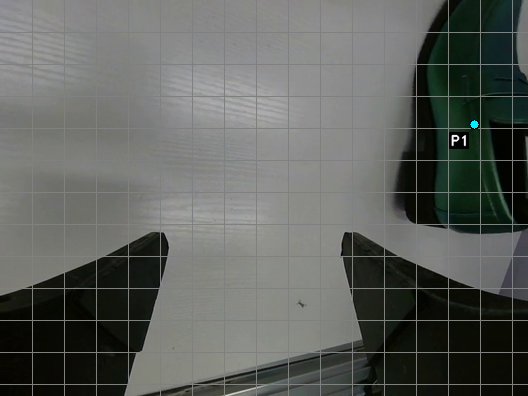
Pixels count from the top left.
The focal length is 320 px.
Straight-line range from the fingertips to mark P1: 28.2 centimeters.
